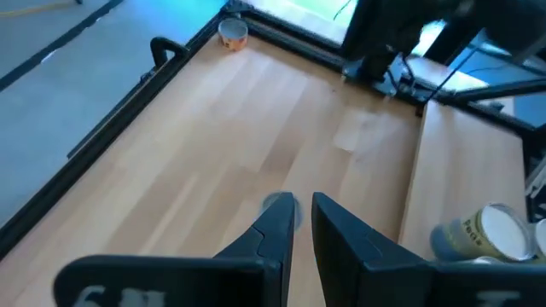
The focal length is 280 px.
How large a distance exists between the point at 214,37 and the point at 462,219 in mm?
590

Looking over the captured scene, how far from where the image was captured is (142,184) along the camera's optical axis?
0.44 metres

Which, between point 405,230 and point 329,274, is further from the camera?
point 405,230

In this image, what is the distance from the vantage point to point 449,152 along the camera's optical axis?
50.6cm

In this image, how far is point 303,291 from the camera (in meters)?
0.40

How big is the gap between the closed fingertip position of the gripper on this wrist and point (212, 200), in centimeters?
35.5

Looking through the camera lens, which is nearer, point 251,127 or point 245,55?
point 251,127

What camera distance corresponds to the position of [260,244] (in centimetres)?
6.4

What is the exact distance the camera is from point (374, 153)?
535mm

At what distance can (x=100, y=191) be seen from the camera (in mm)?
423

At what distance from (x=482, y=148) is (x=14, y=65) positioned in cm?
212.5

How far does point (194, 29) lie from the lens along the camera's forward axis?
6.030ft

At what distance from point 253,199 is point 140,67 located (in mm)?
1510

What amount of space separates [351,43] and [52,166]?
1.49 meters

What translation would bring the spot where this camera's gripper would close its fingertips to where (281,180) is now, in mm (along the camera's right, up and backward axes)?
(1, -22, -368)

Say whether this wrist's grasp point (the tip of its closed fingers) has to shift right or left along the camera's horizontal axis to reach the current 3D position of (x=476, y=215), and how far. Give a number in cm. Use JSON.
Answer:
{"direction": "right", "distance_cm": 24.1}

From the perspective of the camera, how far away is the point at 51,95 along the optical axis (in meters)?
1.44

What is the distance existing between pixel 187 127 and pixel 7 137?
1.36 meters

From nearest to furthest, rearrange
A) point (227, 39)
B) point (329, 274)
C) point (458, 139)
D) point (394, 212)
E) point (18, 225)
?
point (329, 274)
point (18, 225)
point (394, 212)
point (458, 139)
point (227, 39)

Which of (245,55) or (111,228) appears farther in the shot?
(245,55)

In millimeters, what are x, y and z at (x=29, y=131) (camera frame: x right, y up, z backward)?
(-1193, 120, -1323)

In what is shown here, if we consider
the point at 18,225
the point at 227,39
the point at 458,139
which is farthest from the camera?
the point at 227,39

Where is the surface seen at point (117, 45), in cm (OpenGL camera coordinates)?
(-96.9, 67.9, -167.6)

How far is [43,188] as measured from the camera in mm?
398

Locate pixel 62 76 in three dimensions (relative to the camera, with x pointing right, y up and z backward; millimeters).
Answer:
(-1176, 443, -1508)

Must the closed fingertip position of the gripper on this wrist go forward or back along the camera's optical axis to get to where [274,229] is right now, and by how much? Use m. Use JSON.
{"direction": "back", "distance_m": 0.038}

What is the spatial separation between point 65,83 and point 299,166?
159.9 centimetres
